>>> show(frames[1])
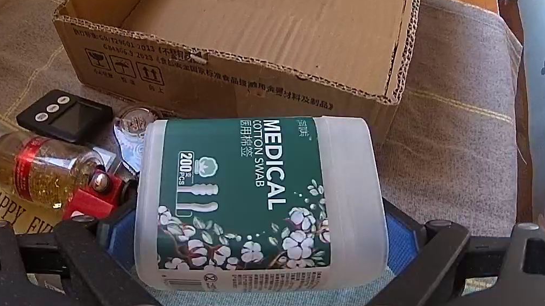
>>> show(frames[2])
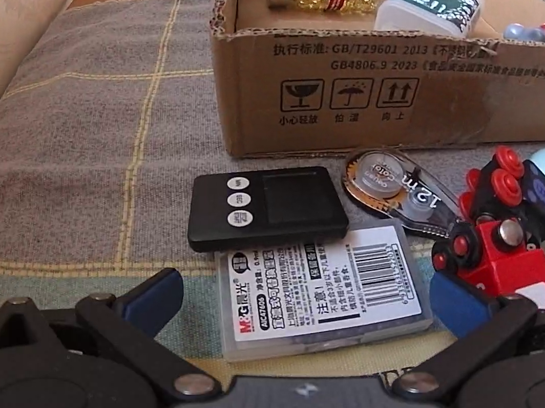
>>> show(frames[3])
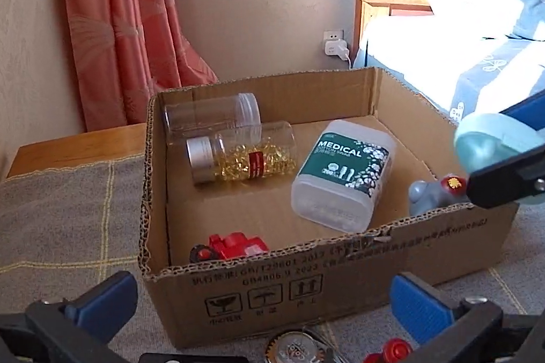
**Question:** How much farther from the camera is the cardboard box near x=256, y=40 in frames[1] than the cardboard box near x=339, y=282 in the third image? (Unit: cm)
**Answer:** 10.3 centimeters

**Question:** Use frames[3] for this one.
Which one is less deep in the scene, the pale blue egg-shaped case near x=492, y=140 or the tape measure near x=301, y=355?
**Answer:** the pale blue egg-shaped case

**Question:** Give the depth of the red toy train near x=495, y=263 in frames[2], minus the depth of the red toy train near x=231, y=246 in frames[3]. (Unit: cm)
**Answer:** -13.6 centimeters

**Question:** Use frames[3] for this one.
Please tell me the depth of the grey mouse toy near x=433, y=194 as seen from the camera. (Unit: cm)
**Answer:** approximately 23.7 centimeters

